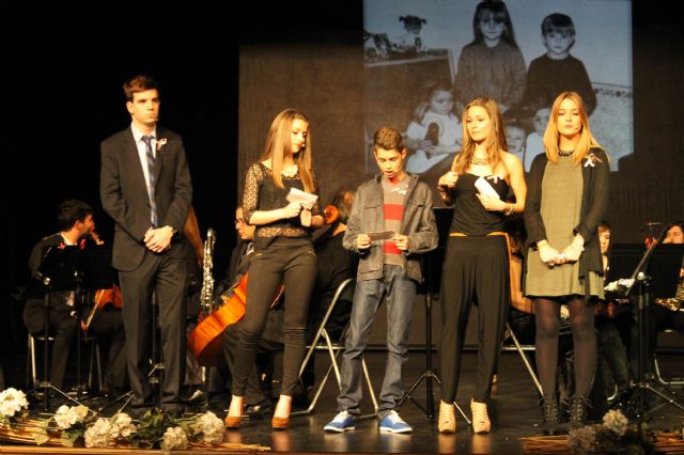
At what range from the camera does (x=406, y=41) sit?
594 inches

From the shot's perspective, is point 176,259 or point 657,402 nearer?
point 176,259

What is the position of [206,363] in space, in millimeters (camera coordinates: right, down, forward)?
(-770, 776, 9522)

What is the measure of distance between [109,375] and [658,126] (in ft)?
20.3

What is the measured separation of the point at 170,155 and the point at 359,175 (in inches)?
277

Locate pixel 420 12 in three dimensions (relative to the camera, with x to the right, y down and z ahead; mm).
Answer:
(706, -1935, 15020)

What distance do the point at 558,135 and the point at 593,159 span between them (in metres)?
0.29

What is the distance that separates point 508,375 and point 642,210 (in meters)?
3.15

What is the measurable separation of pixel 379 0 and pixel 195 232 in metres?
6.24

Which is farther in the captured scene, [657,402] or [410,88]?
[410,88]

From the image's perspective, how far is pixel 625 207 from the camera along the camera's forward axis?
49.1 feet

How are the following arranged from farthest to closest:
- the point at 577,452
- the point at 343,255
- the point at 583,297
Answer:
the point at 343,255 > the point at 583,297 > the point at 577,452

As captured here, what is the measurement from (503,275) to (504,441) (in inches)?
32.0

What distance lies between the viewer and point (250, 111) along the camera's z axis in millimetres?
15437

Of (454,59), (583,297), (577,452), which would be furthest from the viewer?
(454,59)

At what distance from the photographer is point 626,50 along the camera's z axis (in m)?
14.8

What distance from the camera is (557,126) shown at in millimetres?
8048

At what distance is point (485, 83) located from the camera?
15.0 metres

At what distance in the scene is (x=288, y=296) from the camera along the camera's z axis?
27.0ft

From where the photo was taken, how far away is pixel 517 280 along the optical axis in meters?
9.03

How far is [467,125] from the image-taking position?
817 centimetres

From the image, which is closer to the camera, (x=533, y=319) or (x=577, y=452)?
(x=577, y=452)

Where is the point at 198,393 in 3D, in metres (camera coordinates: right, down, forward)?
(-0.89, 1.03, 10.32)
